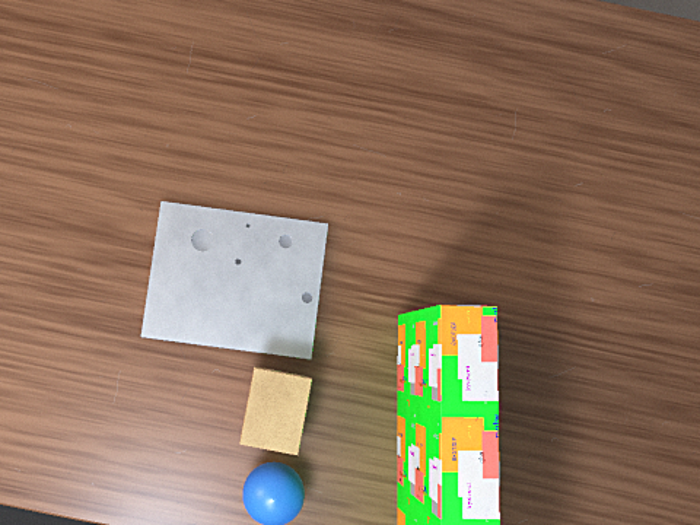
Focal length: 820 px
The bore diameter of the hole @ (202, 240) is 2.2 cm.
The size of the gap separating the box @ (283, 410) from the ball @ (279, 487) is 1.4 cm.
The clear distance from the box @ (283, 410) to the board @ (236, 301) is 1.3 cm.
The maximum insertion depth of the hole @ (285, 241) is 0.6 cm.
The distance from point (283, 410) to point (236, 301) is 12.1 cm.
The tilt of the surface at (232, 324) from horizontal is 0°.
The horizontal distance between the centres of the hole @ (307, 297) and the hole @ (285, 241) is 5.8 cm.
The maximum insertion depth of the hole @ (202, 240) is 0.4 cm.
